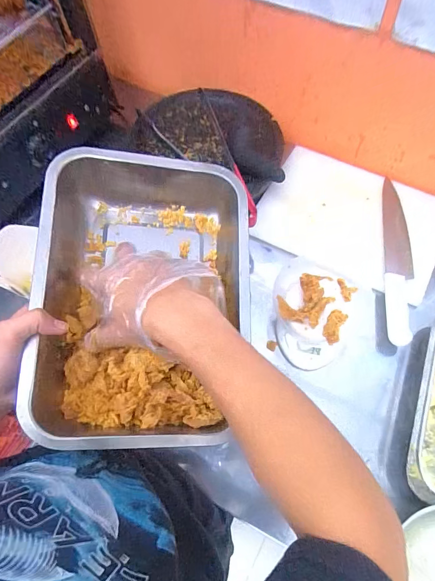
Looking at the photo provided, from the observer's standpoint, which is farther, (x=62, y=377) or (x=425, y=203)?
(x=425, y=203)

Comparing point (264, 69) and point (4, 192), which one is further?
point (264, 69)

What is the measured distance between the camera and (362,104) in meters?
0.686

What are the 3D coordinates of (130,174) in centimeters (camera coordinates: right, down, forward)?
(-10.4, -13.5, 45.9)

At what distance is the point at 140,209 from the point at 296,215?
1.036 feet

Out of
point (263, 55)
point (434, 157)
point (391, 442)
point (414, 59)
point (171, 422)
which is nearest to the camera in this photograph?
point (171, 422)

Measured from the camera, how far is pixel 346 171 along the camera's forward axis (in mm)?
735

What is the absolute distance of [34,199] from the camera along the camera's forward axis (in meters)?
0.710

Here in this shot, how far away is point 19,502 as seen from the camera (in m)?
0.214

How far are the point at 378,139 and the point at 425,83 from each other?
12.1 cm

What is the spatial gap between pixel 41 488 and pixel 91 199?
320 mm

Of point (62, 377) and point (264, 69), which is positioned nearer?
point (62, 377)

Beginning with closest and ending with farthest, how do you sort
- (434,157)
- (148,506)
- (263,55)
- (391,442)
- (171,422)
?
(148,506) → (171,422) → (391,442) → (434,157) → (263,55)

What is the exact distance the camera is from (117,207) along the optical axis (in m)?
0.452

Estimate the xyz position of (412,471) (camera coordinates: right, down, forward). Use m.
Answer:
(0.267, 0.249, 0.400)

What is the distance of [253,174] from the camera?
736 mm

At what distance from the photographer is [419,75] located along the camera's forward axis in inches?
23.44

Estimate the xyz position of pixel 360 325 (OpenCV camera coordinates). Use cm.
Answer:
(24.3, 6.5, 54.2)

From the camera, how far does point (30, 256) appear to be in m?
0.588

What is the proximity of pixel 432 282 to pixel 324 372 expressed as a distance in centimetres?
31.6

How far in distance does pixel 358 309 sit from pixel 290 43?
499 mm

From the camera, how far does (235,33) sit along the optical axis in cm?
74.3

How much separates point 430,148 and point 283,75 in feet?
1.050
